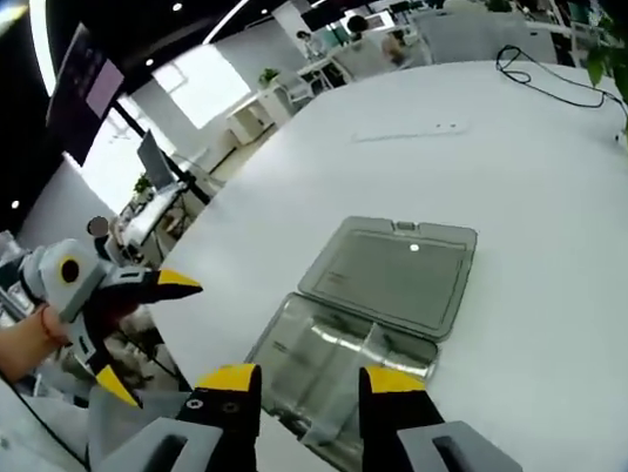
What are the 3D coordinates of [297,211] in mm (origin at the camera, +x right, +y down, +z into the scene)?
(-30, -44, 446)

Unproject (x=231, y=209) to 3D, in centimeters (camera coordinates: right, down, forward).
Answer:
(-21.8, -7.3, 63.4)

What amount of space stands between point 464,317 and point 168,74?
19.345 feet

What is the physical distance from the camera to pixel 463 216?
257mm

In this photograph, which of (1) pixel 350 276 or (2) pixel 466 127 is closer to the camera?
(1) pixel 350 276

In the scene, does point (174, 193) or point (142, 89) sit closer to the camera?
point (174, 193)

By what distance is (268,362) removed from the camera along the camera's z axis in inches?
9.27

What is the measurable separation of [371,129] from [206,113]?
5156mm

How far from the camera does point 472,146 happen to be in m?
0.325

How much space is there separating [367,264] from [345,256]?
31mm

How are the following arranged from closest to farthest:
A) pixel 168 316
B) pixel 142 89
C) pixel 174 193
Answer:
pixel 168 316
pixel 174 193
pixel 142 89

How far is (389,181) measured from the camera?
370mm

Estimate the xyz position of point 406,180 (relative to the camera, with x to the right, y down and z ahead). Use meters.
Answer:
(0.140, -0.086, 0.352)

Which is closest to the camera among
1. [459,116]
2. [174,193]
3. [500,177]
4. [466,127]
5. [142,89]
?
[500,177]

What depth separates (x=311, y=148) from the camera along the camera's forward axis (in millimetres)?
633

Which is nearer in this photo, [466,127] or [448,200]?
[448,200]

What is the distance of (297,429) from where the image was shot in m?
0.153

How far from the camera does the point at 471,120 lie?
1.224 ft

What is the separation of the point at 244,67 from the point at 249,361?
6.210 meters

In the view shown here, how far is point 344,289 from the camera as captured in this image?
0.803ft

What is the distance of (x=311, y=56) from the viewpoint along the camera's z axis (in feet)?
10.864

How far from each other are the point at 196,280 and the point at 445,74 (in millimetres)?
930

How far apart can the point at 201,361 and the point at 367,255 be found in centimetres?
29.1
